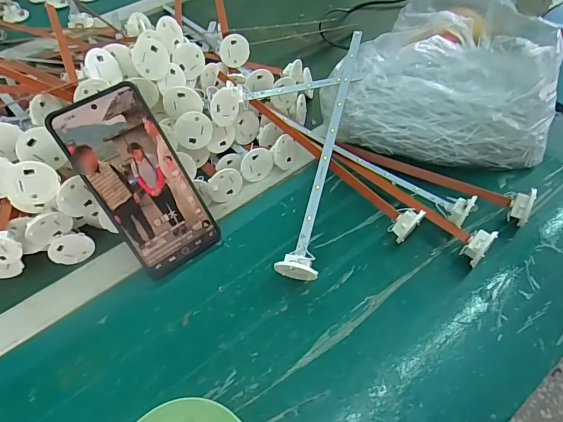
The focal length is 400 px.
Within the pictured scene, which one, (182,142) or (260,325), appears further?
(182,142)

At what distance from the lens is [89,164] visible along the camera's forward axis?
346mm

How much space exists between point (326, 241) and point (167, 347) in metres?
0.174

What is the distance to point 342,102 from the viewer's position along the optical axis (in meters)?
0.432

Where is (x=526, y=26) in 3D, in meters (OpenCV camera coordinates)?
(0.285, -0.214, 0.455)

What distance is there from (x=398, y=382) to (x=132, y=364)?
22.0 centimetres

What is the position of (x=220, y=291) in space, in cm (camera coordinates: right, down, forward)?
(-5.6, 7.5, 37.6)

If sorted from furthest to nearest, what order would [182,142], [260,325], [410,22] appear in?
[410,22] > [182,142] > [260,325]

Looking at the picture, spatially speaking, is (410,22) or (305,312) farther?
(410,22)

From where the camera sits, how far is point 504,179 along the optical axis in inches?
17.30

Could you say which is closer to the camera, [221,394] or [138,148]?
[221,394]

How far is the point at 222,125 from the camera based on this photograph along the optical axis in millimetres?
431

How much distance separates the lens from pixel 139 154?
36.3 centimetres

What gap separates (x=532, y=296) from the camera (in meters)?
0.360

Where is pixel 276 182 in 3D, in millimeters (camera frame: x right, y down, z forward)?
(-5, -32, 455)

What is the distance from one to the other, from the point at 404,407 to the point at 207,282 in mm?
200

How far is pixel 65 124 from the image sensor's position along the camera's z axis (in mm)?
336

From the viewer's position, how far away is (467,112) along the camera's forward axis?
0.413m

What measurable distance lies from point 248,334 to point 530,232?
0.294 metres

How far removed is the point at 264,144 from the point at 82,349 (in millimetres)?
276

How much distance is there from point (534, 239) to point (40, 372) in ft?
1.524

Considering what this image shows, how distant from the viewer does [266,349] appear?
1.131ft

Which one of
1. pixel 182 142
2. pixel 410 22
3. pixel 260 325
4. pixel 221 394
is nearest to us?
pixel 221 394
